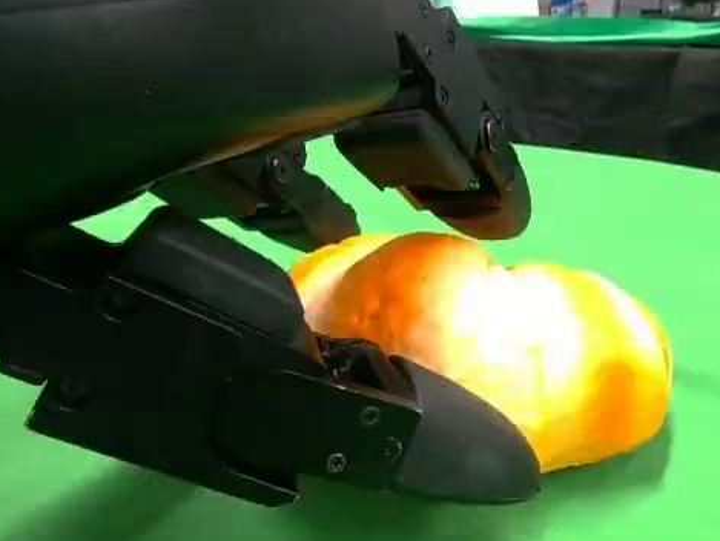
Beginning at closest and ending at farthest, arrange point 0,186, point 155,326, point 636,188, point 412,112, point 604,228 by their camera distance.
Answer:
point 0,186, point 155,326, point 412,112, point 604,228, point 636,188

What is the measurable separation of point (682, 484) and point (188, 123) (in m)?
0.133

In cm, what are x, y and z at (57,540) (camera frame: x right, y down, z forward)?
(-6.2, 5.5, 12.9)

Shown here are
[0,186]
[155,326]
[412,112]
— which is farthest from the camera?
[412,112]

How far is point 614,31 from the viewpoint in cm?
81.1

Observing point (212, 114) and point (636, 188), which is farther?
point (636, 188)

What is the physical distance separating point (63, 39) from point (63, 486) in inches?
4.60

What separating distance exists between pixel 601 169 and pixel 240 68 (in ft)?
1.479

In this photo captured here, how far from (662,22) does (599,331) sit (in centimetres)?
86.0

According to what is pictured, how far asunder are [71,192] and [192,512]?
92 mm

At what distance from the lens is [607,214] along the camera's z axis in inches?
13.96

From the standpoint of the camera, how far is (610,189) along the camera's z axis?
40.9 cm

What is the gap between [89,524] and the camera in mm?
132

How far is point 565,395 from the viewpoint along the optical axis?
12.2 cm

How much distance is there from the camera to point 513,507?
131mm

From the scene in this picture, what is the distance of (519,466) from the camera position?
10.1 cm

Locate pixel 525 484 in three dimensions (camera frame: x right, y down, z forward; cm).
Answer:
(2.8, 3.7, 10.2)

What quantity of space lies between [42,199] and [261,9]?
1.28 inches

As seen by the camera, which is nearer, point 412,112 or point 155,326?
point 155,326

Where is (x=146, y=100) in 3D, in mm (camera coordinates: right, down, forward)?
(-22, -18, 65)

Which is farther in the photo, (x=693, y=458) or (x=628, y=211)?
(x=628, y=211)

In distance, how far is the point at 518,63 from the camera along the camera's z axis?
0.866m

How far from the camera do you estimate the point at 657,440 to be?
5.92 inches
